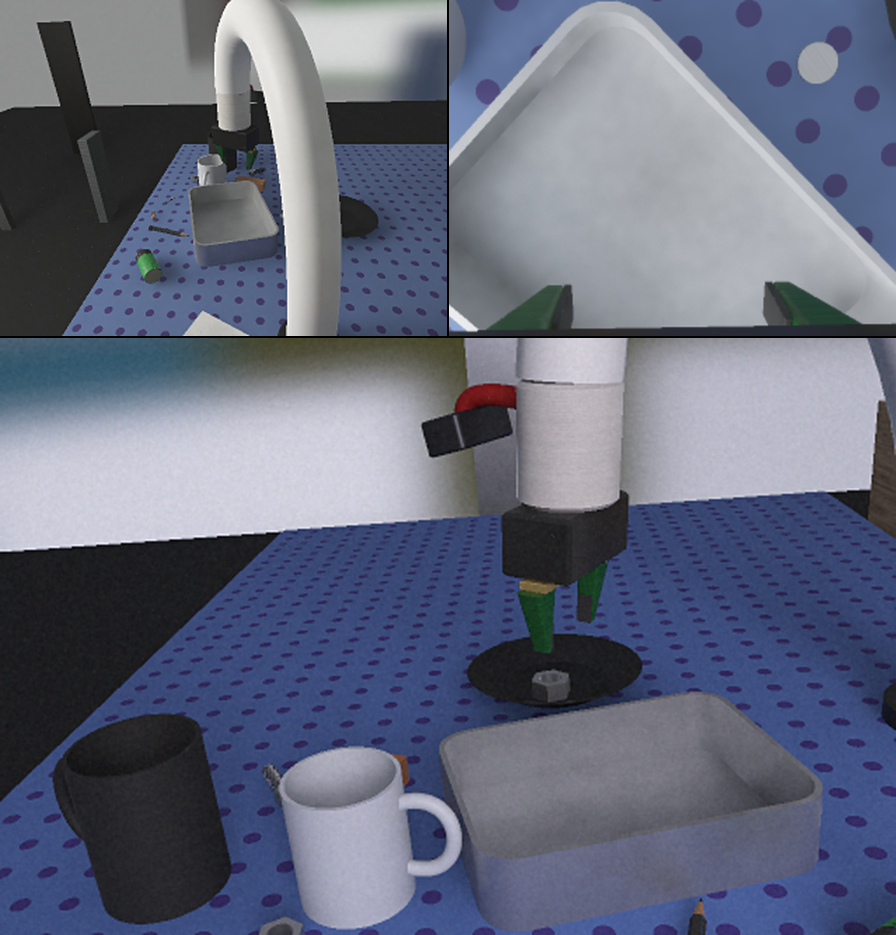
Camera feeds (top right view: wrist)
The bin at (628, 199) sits 14.0cm from the gripper's fingertips.
